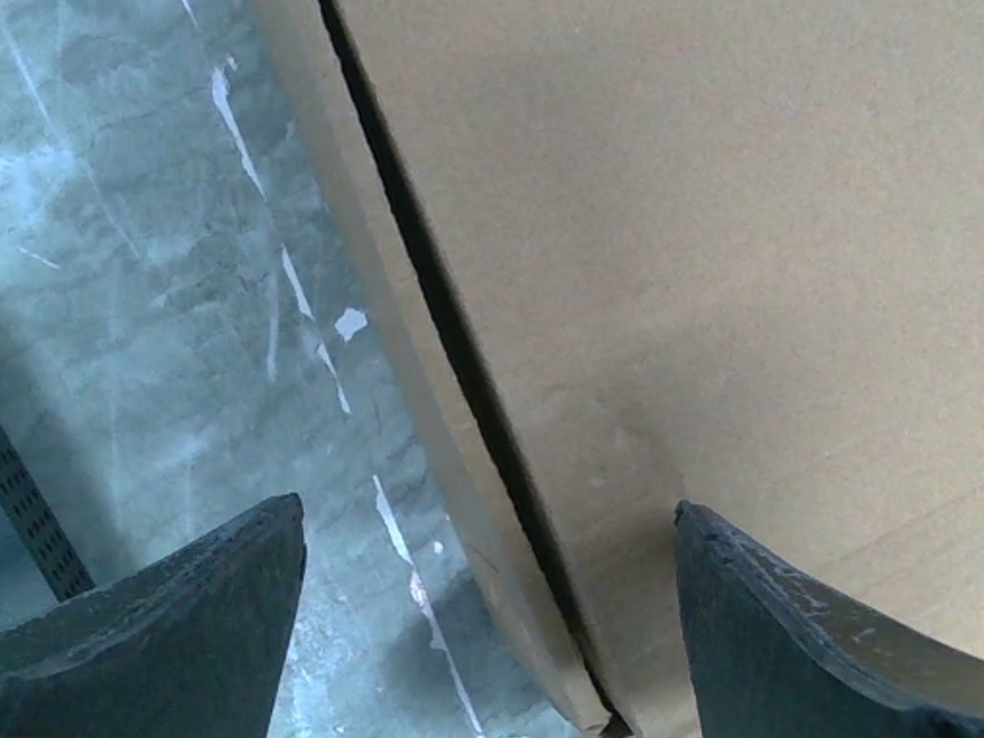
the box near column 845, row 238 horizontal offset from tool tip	0.06 meters to the right
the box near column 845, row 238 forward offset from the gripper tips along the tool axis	0.04 meters
